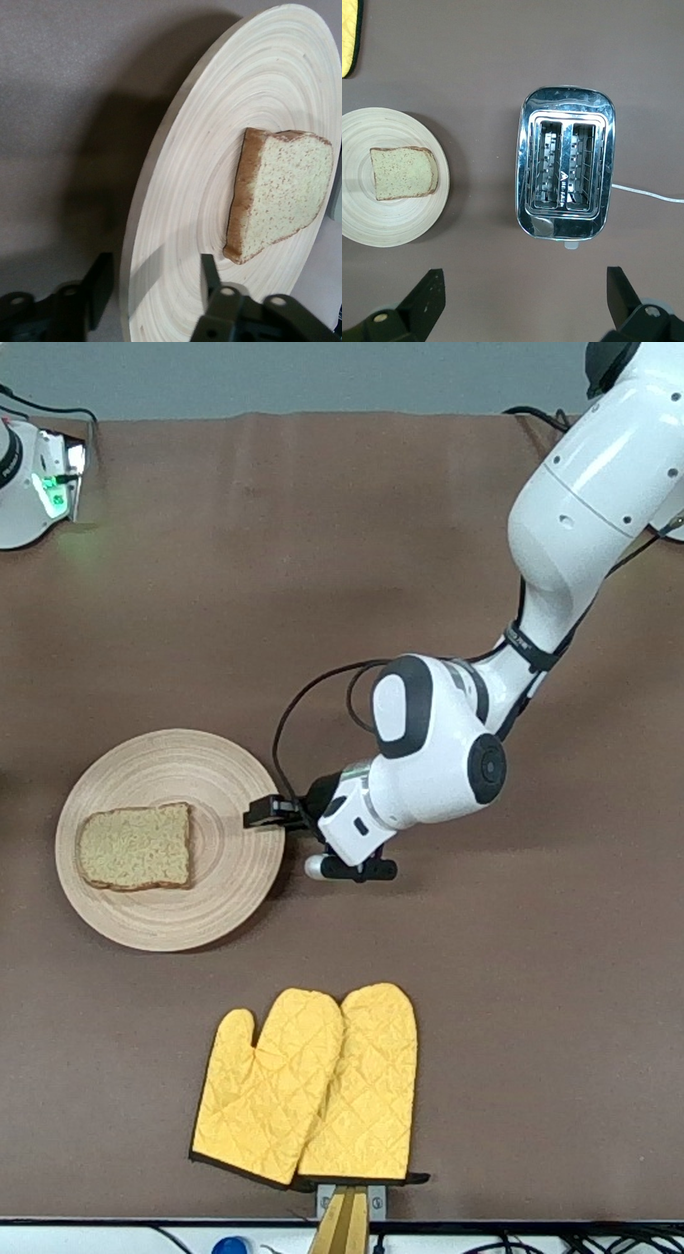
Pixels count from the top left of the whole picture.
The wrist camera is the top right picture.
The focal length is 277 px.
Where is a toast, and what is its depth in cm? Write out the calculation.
Location: (403, 173)
Edge pixels: (374, 174), (437, 168)
Span in pixels = √((437 − 374)² + (174 − 168)²) = 63 px
Physical span ≈ 14.0 cm
Distance from the camera = focal length × physical span ÷ span in pixels = 277 × 14.0 ÷ 63 = 61.6 cm
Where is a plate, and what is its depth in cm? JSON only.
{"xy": [357, 221], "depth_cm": 61.2}
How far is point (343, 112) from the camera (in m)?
0.619
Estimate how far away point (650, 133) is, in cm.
61.1
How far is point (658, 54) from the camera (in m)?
0.595
